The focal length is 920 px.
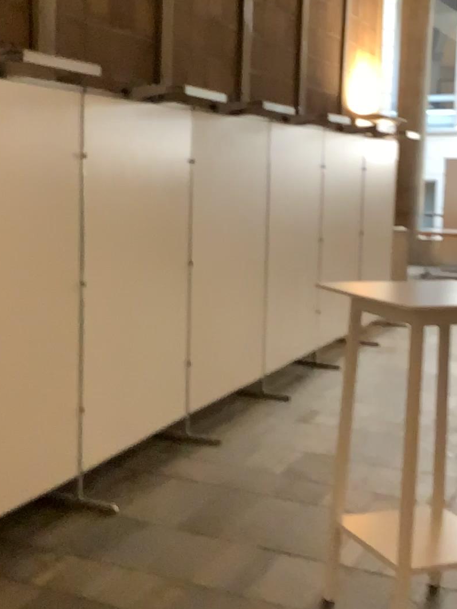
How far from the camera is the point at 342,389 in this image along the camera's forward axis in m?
3.18

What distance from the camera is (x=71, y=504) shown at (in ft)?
14.2

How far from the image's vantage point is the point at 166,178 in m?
4.87

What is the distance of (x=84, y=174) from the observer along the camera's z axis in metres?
4.22

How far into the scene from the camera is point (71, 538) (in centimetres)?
397

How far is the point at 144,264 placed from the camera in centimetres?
476

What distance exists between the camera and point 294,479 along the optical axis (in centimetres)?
477

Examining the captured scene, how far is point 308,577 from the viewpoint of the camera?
3653mm

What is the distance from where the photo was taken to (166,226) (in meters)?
4.90

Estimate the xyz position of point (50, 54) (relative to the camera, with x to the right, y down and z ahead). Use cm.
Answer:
(-84, -117, 422)

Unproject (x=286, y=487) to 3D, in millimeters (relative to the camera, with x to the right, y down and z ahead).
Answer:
(281, 899, 4648)
